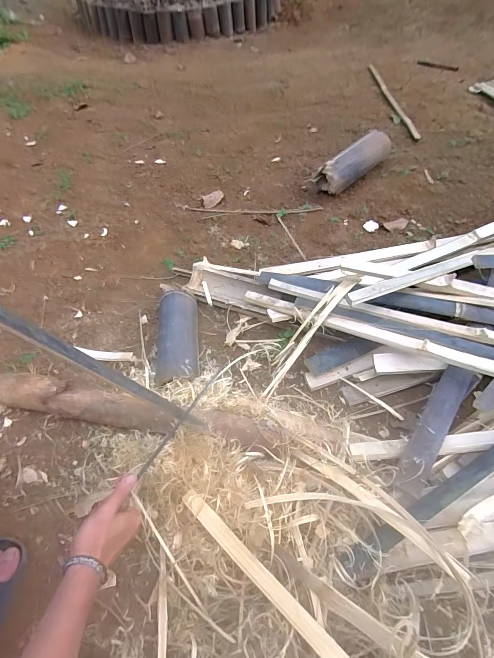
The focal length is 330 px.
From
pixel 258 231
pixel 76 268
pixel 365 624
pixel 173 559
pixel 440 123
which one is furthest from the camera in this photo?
pixel 440 123

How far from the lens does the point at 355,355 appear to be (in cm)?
73.1

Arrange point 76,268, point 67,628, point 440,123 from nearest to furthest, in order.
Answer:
point 67,628 < point 76,268 < point 440,123

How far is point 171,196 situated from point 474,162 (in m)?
1.121

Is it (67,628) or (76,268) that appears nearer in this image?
(67,628)

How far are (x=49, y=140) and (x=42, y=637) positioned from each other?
1.549m

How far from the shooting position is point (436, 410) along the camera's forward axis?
23.87 inches

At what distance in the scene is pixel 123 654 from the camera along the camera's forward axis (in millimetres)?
449

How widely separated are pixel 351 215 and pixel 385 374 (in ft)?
1.998

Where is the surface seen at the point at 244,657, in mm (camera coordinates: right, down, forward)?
(-3, 434, 438)

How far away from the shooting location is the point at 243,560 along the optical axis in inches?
19.31

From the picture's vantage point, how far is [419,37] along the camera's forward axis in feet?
6.511

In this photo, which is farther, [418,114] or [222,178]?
[418,114]

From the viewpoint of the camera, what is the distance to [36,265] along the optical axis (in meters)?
0.945

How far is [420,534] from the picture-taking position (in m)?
0.464

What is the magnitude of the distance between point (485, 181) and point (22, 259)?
1557 millimetres

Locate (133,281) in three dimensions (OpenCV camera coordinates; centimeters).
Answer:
(-31.3, -13.2, 91.4)

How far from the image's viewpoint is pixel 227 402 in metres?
0.656

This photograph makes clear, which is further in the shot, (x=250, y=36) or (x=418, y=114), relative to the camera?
(x=250, y=36)

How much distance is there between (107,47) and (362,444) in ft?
8.563

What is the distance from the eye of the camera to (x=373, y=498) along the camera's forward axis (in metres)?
0.516

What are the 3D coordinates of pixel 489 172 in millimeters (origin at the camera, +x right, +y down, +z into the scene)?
(887, -572, 1219)

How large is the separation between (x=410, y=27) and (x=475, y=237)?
200.3cm
